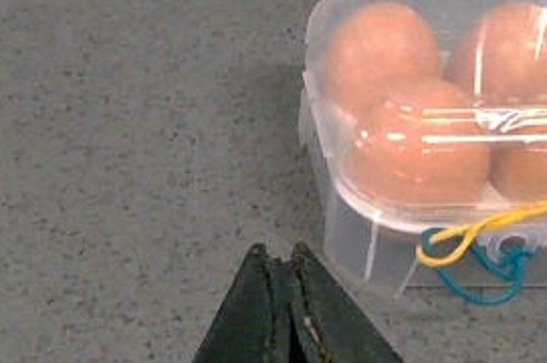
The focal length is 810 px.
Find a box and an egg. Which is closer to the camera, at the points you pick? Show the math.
Box: at (463, 101), depth ≈ 23.3 cm
Egg: at (382, 43), depth ≈ 26.3 cm
Depths: 23.3 < 26.3
Closer: box
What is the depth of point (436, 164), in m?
0.227
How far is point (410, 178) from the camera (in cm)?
22.8
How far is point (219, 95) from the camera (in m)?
0.335
